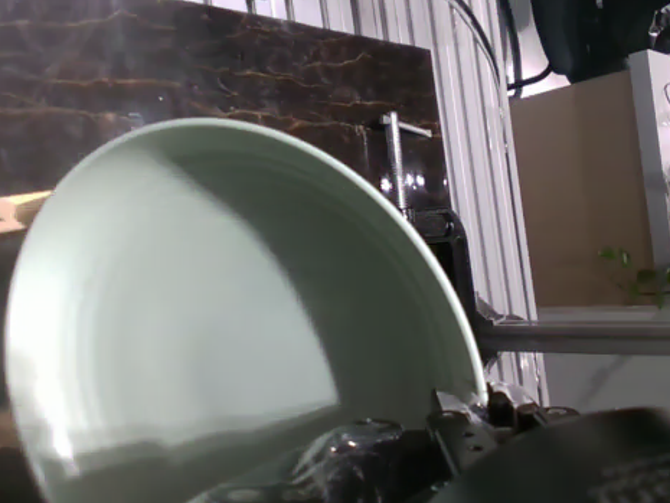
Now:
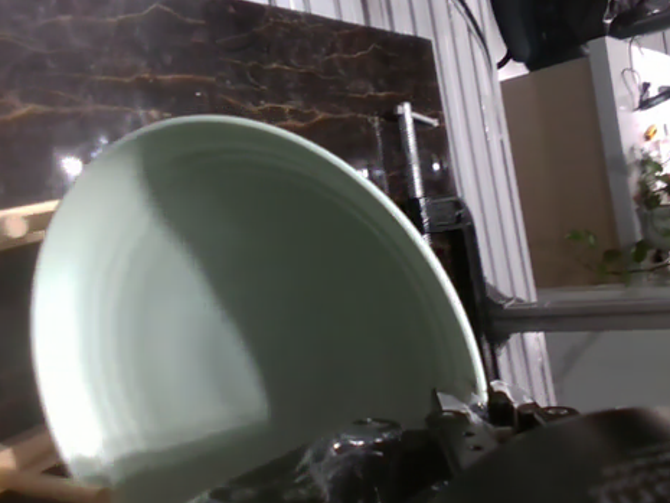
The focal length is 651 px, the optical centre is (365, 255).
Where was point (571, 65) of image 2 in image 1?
[610, 79]
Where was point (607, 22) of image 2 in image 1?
[653, 35]
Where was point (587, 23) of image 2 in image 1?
[632, 36]
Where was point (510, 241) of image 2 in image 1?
[511, 256]
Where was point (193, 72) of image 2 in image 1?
[158, 77]
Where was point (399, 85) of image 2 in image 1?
[390, 95]
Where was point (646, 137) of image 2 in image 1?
out of view
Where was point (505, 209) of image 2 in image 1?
[506, 224]
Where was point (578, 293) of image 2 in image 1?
[609, 312]
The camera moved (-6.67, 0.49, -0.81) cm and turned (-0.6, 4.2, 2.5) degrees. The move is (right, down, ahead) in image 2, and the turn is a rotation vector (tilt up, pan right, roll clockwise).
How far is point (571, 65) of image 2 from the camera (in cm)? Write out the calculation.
Match in image 1: (610, 79)
Lens distortion: small
Without the rotation = (610, 79) rotated by (0.6, -4.2, -2.5) degrees = (550, 67)
Shift in x = 550 − 571 = -21 px
Pixels from centre = 550 − 365 = 185 px
Depth = (focal length × move right − pixels from centre × move ahead) / shift = (651 × (-6.67) − 185 × (-0.81)) / (-21) = (-4342.17 − (-149.85)) / (-21) = -4192.32 / (-21) = 199.6 cm
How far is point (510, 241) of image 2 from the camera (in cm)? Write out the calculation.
Match in image 1: (511, 256)
Lens distortion: small
Without the rotation = (511, 256) rotated by (0.6, -4.2, -2.5) degrees = (461, 244)
Shift in x = 461 − 510 = -49 px
Pixels from centre = 461 − 365 = 96 px
Depth = (focal length × move right − pixels from centre × move ahead) / shift = (651 × (-6.67) − 96 × (-0.81)) / (-49) = (-4342.17 − (-77.76)) / (-49) = -4264.41 / (-49) = 87.0 cm
